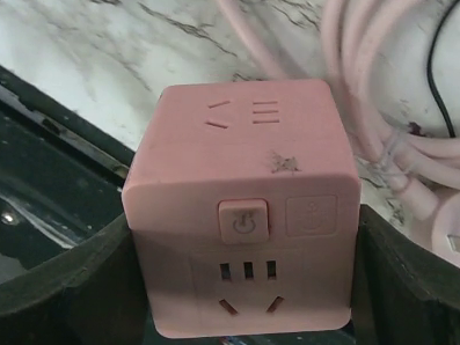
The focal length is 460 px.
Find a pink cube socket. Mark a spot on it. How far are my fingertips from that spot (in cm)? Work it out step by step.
Where the fingertips would meet: pixel (260, 213), depth ≈ 14.9 cm
Pink cube socket: pixel (240, 219), depth ≈ 11.2 cm
Ahead = object depth − fingertip depth = 11.2 − 14.9 = -3.7 cm
Right of the fingertips ≈ -0.3 cm
Down from the fingertips ≈ -0.3 cm
Total distance = √(ahead² + right² + down²) = √((-3.7)² + (-0.3)² + (-0.3)²) = 3.7 cm
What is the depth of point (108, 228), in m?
0.117
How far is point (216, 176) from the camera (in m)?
0.109
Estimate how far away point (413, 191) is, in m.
0.176
